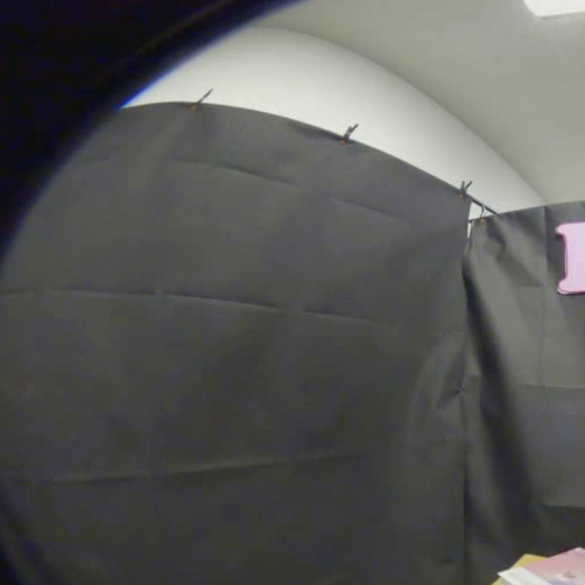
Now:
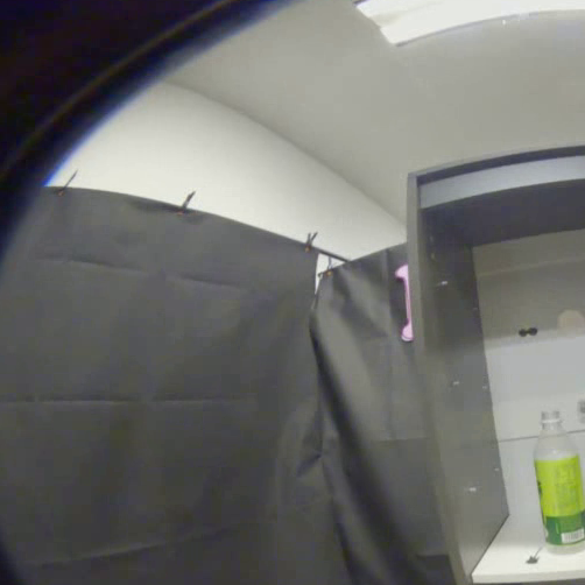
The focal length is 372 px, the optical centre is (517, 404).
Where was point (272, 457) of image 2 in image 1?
[413, 387]
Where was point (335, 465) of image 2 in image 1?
[473, 403]
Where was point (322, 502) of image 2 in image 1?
[452, 440]
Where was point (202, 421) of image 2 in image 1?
[348, 340]
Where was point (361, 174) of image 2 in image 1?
[502, 134]
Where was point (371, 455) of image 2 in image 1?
[515, 398]
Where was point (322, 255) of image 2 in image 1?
[474, 204]
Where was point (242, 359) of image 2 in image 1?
[397, 287]
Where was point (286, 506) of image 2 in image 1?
[417, 438]
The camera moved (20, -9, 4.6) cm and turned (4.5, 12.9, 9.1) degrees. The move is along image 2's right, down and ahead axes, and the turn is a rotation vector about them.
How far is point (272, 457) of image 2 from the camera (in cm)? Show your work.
Match in image 1: (413, 387)
Lens distortion: too large to triangulate
Depth by eye ≈ 95.7 cm
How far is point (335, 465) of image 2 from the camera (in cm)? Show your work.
Match in image 1: (473, 403)
Lens distortion: too large to triangulate
Depth by eye ≈ 111.9 cm
